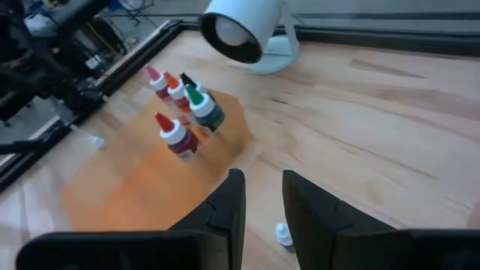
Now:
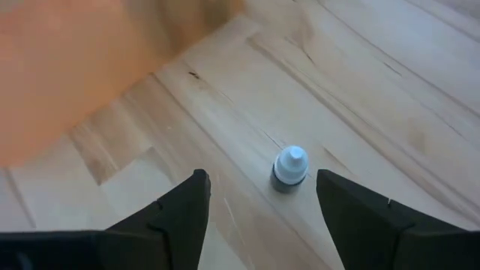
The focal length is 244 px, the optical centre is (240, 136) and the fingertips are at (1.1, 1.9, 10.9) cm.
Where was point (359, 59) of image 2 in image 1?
[329, 151]
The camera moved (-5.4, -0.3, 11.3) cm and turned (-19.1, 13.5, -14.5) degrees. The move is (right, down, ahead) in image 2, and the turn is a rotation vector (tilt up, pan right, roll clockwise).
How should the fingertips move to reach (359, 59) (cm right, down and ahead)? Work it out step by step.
Same point in image 1: (329, 151)
Lens distortion: small
Without the rotation = (329, 151) rotated by (19.1, -13.5, 14.5) degrees = (273, 84)
Shift in x = 273 − 359 = -86 px
Pixels from centre = 273 − 240 = 33 px
Depth = (focal length × move right − pixels from centre × move ahead) ÷ shift = (244 × (-5.4) − 33 × 11.3) ÷ (-86) = (-1317.6 − 372.9) ÷ (-86) = -1690.5 ÷ (-86) = 19.7 cm
Right of the camera = (x − centre x) × depth ÷ focal length = (359 − 240) × 19.7 ÷ 244 = 9.6 cm
Down from the camera = (y − centre y) × depth ÷ focal length = (59 − 136) × 19.7 ÷ 244 = -6.2 cm
From the fingertips = (right, down, depth) − fingertips = (9.6, -6.2, 19.7) − (1.1, 1.9, 10.9) = (8.5, -8.1, 8.8) cm
Between the fingers? no
